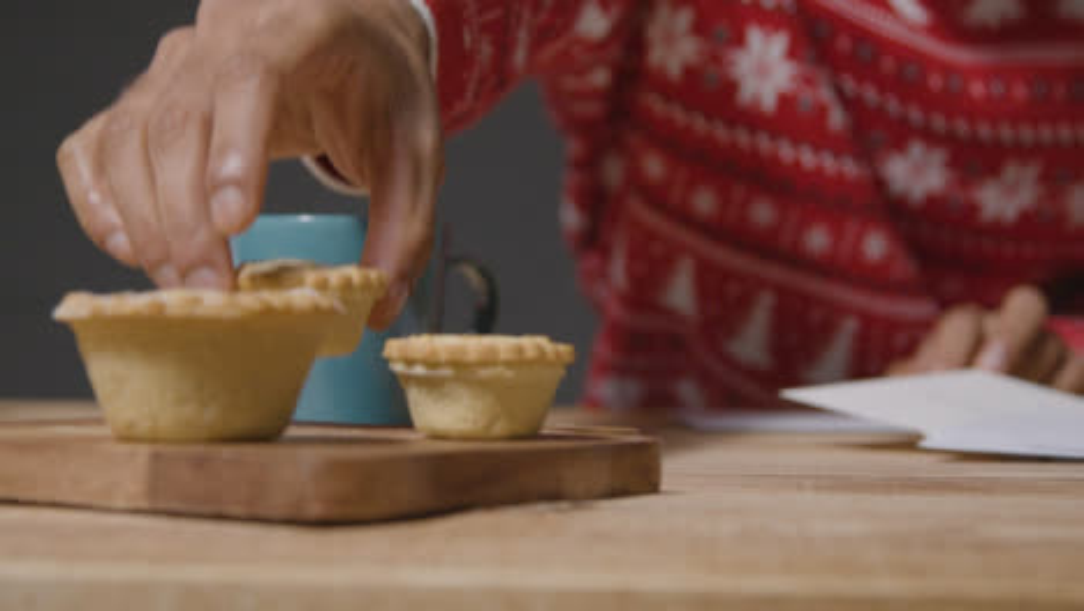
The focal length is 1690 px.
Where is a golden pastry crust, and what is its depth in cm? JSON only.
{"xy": [193, 304], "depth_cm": 46.7}
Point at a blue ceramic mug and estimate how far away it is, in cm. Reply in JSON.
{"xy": [364, 364], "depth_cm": 62.5}
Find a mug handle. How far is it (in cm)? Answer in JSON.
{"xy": [480, 292], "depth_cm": 71.2}
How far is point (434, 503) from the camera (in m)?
0.456
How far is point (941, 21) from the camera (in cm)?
92.1
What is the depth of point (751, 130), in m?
0.926
